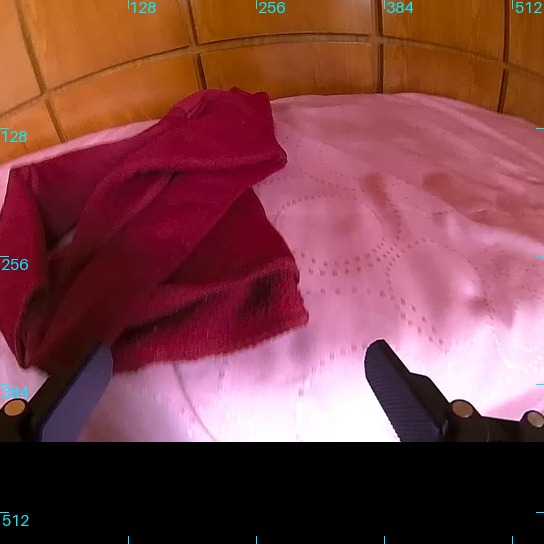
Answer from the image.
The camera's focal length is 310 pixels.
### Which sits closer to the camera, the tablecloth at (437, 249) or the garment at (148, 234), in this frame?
The garment.

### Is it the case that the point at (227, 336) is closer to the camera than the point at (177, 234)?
Yes.

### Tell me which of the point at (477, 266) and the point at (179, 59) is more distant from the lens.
The point at (179, 59).

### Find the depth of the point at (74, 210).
28.0 cm.

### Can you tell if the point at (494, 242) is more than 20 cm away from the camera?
Yes.

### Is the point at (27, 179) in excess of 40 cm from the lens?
No.

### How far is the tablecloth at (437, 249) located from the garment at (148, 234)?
23.7 cm.

